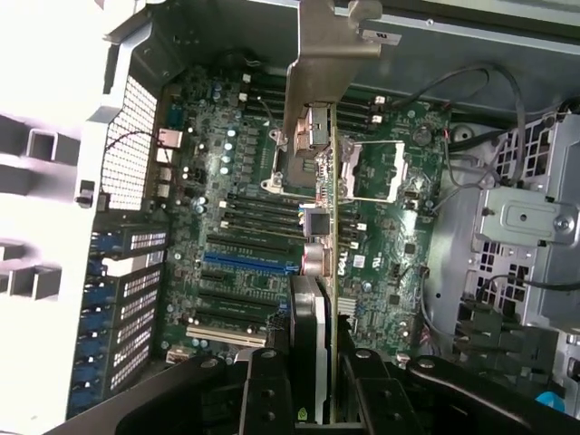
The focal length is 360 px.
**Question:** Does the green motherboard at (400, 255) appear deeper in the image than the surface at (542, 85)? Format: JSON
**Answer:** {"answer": true}

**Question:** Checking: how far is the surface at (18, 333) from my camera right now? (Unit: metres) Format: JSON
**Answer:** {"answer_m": 0.416}

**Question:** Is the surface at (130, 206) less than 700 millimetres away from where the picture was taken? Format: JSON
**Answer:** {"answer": true}

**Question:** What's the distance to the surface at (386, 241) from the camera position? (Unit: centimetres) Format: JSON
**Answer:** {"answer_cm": 39.4}

